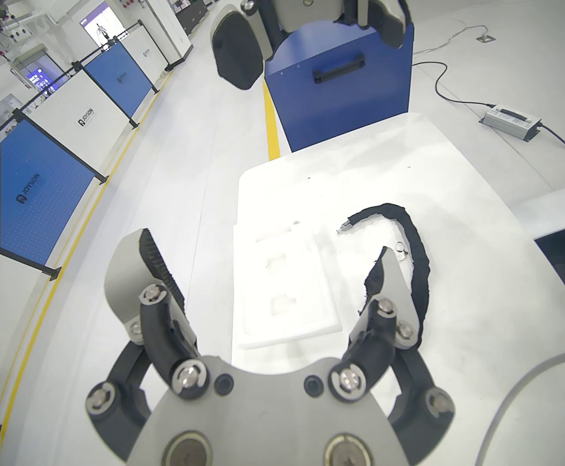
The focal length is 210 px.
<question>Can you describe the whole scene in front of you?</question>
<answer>You are looking past your gripper at a white table holding a white block-like tray and a curved black cable with a metallic end. Beyond the table are a blue box-like unit with a black handle and part of another gripper. Blue and white partition panels line the left side of the pale floor, and a device with a cable lies on the floor to the right.</answer>
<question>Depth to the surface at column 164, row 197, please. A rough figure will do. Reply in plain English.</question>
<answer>From the viewpoint of this photo, the surface at column 164, row 197 is 2.1 m away.</answer>
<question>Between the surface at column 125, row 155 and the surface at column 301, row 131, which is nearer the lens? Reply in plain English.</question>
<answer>Depth-wise, of the surface at column 301, row 131 and the surface at column 125, row 155, the nearer is the surface at column 301, row 131.</answer>
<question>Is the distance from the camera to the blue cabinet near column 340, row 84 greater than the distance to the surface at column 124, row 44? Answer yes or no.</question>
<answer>no</answer>
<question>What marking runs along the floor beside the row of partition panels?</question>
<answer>A yellow line</answer>
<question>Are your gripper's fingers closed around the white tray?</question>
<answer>No, your fingers are open and not holding the tray.</answer>
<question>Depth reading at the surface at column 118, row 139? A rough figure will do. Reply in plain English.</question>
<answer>Seen from the camera, the surface at column 118, row 139 lies at a depth of 3.4 m.</answer>
